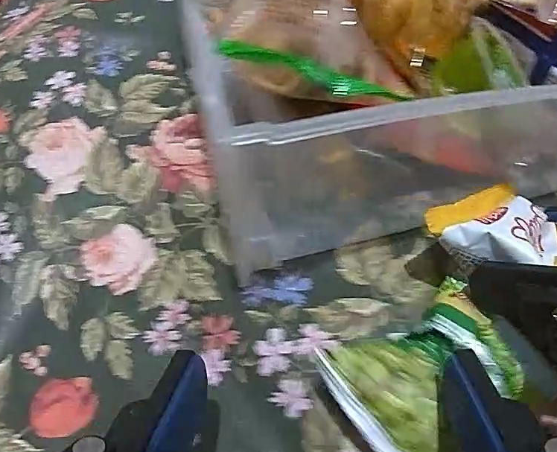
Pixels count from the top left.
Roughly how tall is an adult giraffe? About 4 to 6 metres
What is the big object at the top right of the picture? It is a translucent plastic bin with packets inside.
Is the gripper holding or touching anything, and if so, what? A green packet, it seems
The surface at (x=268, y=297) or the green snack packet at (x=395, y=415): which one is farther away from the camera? The surface at (x=268, y=297).
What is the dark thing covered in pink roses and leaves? A floral cloth
